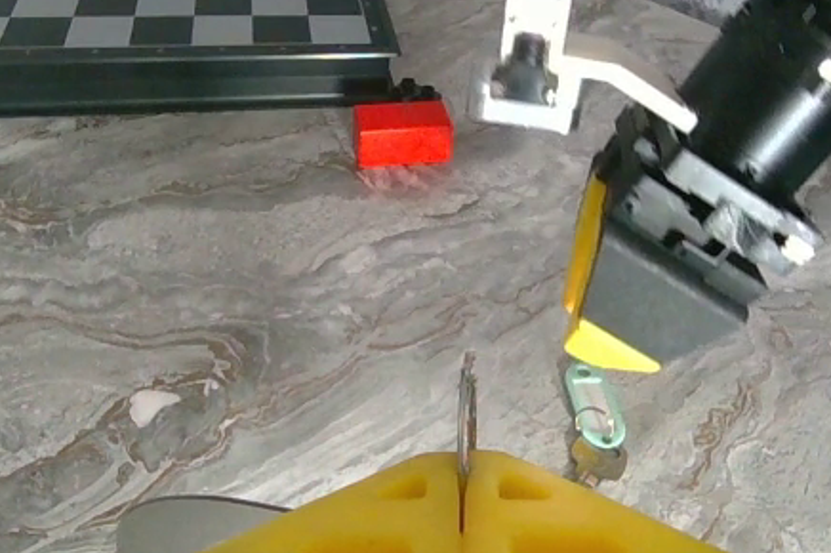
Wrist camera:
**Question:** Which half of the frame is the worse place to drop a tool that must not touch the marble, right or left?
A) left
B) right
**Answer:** A)

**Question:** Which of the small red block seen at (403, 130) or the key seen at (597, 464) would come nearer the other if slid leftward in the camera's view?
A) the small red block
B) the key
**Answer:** B)

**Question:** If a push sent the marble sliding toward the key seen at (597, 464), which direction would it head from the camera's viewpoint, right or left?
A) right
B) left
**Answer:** A)

